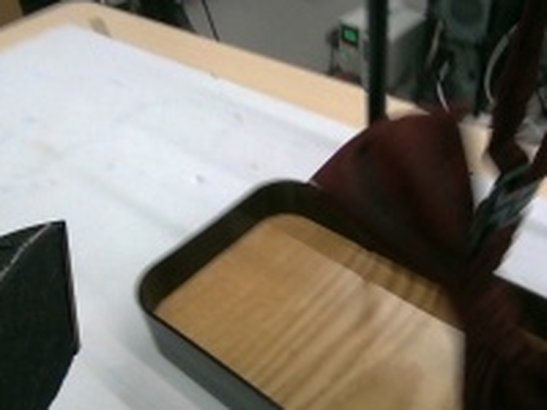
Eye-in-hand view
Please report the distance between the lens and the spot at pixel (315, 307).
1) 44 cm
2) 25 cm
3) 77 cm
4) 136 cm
2)
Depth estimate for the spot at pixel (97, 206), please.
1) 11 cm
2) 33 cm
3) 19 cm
2)
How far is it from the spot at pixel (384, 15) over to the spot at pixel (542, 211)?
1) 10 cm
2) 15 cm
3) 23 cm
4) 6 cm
2)
